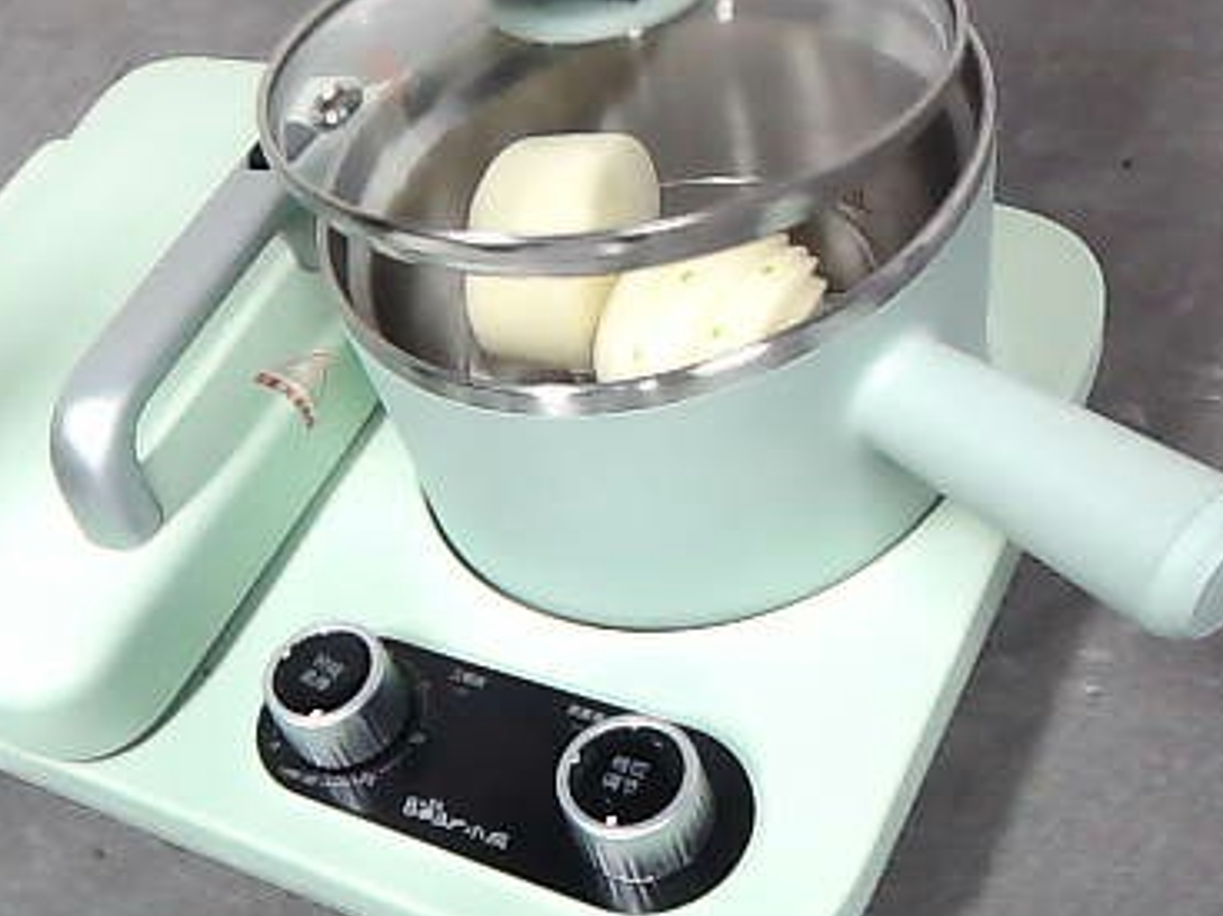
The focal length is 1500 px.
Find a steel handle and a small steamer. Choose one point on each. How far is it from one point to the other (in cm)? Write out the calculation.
Steel handle: pixel (131, 391), depth ~ 38.4 cm
Small steamer: pixel (698, 441), depth ~ 32.3 cm
Gap in the image plane ~ 13.5 cm
Depth gap = 38.4 - 32.3 = 6.1 cm
Straight-line distance = sqrt(gap in the image plane**2 + depth gap**2) = sqrt(13.5**2 + 6.1**2) = 14.8 cm
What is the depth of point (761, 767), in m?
0.348
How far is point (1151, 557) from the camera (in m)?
0.274
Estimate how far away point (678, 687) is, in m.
0.367
